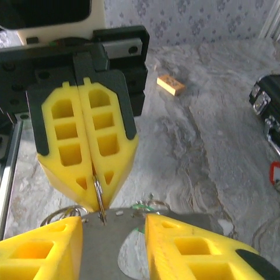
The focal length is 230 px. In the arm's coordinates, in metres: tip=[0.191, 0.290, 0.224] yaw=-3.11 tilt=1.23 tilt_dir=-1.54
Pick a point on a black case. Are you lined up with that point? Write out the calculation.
Black case: at (277, 99)
Going straight down, the gripper lands at: (113, 242)
Gap right in the picture ≈ 0.281 m
Gap up in the picture ≈ 0.275 m
Picture right, in the arm's axes = (cos(yaw), sin(yaw)) = (cos(-3.11), sin(-3.11)) = (-1.000, -0.032)
Picture up, in the arm's axes = (-sin(yaw), cos(yaw)) = (0.032, -1.000)
Move = gap right * picture right + gap up * picture up = 0.281 * (-1.000, -0.032) + 0.275 * (0.032, -1.000) = (-0.272, -0.284) m
Goal = tip + move = (0.191, 0.290) + (-0.272, -0.284) = (-0.081, 0.006) m
Length of the move = sqrt((-0.272)^2 + (-0.284)^2) = 0.393 m
Lined up (within 0.02 m)? 0.393 >= 0.02, so no
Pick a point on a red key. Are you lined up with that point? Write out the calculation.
Red key: at (278, 175)
Going straight down, the gripper lands at: (113, 242)
Gap right in the picture ≈ 0.256 m
Gap up in the picture ≈ 0.164 m
Picture right, in the arm's axes = (cos(yaw), sin(yaw)) = (cos(-3.11), sin(-3.11)) = (-1.000, -0.032)
Picture up, in the arm's axes = (-sin(yaw), cos(yaw)) = (0.032, -1.000)
Move = gap right * picture right + gap up * picture up = 0.256 * (-1.000, -0.032) + 0.164 * (0.032, -1.000) = (-0.251, -0.172) m
Goal = tip + move = (0.191, 0.290) + (-0.251, -0.172) = (-0.060, 0.118) m
Length of the move = sqrt((-0.251)^2 + (-0.172)^2) = 0.304 m
Lined up (within 0.02 m)? 0.304 >= 0.02, so no
